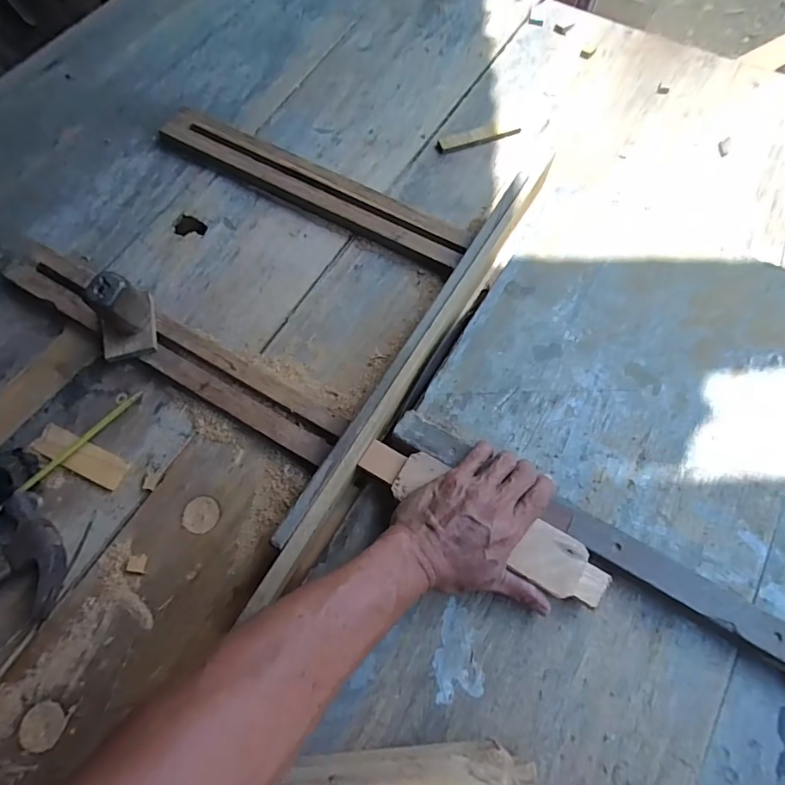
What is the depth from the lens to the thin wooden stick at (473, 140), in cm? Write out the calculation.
Edge pixels: (436, 149), (520, 127)
Real span across the view ≈ 11.7 cm
Apparent span = √((520 - 436)² + (149 - 127)²) = 87 px
Focal length ≈ 480 px
Distance = focal length · real span / apparent span = 480 · 11.7 / 87 = 64.6 cm
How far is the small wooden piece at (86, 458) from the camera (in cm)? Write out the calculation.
Edge pixels: (38, 437), (123, 480)
Real span across the view ≈ 9.3 cm
Apparent span = √((123 - 38)² + (480 - 437)²) = 95 px
Distance = focal length · real span / apparent span = 480 · 9.3 / 95 = 47.0 cm
